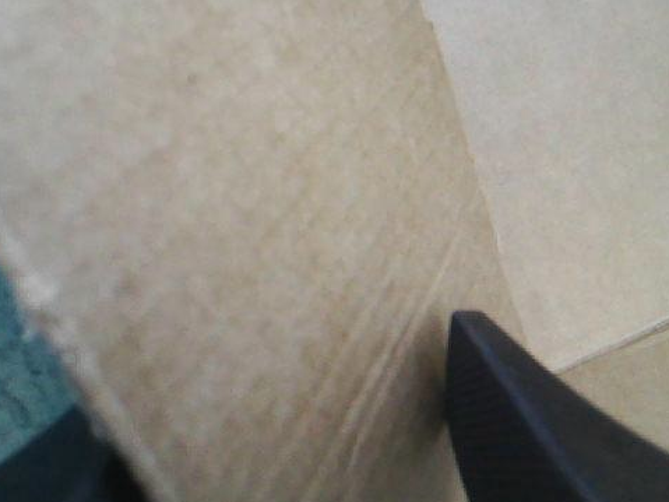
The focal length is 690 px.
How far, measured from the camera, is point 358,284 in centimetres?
11.4

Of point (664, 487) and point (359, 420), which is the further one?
point (359, 420)

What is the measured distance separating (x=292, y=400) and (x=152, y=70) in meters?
0.045

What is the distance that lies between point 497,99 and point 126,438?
0.530ft

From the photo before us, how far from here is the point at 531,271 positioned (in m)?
0.213

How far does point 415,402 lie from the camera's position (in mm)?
126

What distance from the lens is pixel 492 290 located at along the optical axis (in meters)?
0.191

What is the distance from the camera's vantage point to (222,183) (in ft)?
0.280

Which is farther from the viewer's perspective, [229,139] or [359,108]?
[359,108]

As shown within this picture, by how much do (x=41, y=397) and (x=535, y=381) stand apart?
0.157m

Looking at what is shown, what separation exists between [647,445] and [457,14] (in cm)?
14.3

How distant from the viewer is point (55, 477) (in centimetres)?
7.5

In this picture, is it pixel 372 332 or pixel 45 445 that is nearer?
pixel 45 445

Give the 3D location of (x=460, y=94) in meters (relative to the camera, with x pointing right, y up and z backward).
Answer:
(0.036, 0.045, -0.198)

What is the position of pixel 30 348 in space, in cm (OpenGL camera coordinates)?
(-8.8, -2.8, -20.3)

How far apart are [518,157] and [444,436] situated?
0.099 m

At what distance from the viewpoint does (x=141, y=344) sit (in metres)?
0.070

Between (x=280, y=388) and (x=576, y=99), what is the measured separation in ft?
0.497

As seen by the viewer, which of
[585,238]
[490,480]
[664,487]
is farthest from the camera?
[585,238]

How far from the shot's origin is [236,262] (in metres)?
0.085

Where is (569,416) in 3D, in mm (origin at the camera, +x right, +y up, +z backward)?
(28, -19, -86)

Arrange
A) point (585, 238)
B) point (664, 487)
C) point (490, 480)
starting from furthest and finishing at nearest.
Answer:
point (585, 238), point (490, 480), point (664, 487)

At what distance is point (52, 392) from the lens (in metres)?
0.203
